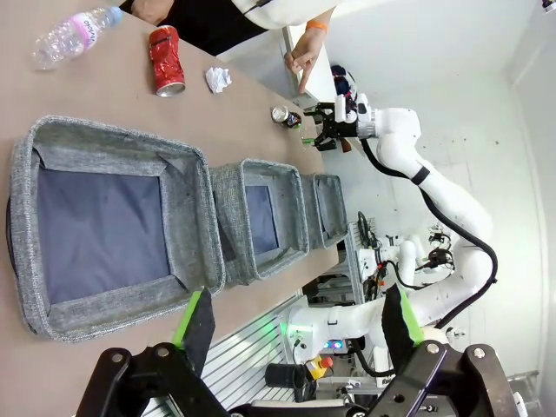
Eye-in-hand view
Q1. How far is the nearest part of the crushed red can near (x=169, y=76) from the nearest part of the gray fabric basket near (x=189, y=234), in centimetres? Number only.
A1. 12

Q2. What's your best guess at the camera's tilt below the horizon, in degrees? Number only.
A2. 27

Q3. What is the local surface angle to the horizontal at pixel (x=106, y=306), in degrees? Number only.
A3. 13

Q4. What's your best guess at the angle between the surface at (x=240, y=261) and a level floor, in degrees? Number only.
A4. 76

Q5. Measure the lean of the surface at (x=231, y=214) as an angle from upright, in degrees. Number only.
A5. 8

